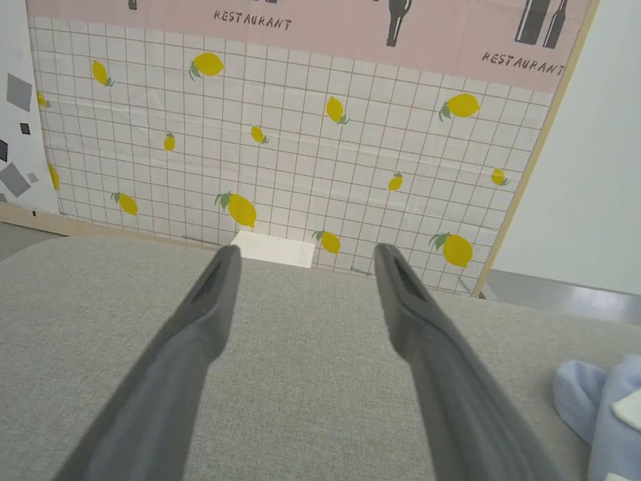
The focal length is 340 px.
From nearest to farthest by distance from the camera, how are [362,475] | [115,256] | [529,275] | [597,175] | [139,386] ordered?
[139,386]
[362,475]
[115,256]
[597,175]
[529,275]

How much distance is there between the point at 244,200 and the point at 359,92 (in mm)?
403

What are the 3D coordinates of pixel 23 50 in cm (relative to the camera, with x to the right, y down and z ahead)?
(-74.7, -47.9, 76.5)

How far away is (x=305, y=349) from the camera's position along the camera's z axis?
0.993 ft

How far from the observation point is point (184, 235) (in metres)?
0.986

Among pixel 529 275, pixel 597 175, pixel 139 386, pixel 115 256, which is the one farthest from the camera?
pixel 529 275

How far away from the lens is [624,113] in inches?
36.60

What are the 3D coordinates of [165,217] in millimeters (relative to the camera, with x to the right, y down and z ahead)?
(-454, -68, 965)

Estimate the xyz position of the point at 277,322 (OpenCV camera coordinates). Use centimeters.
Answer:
(-4.2, 7.8, 32.8)

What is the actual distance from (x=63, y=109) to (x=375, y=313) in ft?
3.187

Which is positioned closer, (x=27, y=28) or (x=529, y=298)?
(x=27, y=28)

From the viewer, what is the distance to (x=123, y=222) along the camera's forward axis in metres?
0.983

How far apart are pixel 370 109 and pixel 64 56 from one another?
767mm

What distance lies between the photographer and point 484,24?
71.5 cm

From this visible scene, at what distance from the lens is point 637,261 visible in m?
1.117

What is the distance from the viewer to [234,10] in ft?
2.351

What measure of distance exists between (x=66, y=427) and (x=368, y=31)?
82.0cm

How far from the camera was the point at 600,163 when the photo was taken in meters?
0.991

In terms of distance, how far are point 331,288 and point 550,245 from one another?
100.1cm

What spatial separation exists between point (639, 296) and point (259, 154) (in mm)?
1318

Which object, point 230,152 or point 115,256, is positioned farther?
point 230,152

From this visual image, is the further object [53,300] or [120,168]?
[120,168]

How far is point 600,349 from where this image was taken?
38.8 cm
